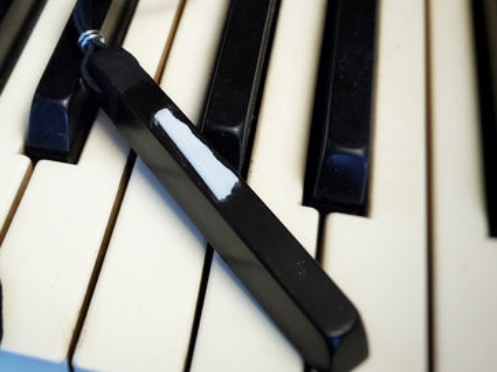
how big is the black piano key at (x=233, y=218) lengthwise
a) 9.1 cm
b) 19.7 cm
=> a
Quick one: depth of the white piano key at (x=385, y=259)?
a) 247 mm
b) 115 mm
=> a
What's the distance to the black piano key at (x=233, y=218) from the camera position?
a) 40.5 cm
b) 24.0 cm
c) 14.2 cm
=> b
